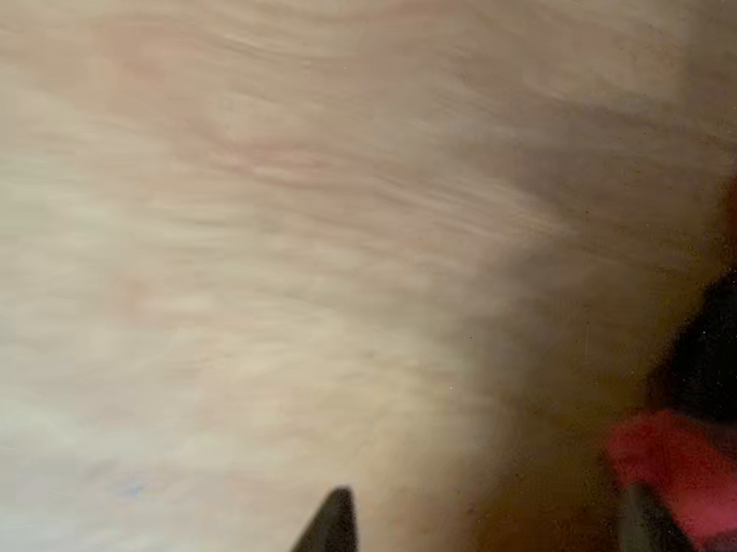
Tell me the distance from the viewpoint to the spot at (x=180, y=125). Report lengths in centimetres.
Its depth is about 14.2 cm.
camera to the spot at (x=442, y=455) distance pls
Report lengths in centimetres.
15.8 cm, roughly.
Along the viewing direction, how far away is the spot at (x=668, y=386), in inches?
It's about 6.5 in away.
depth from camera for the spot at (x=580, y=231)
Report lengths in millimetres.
Approximately 157 mm.
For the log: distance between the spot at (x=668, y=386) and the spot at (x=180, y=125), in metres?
Estimated: 0.138 m.
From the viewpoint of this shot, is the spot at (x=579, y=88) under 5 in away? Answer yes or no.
No.
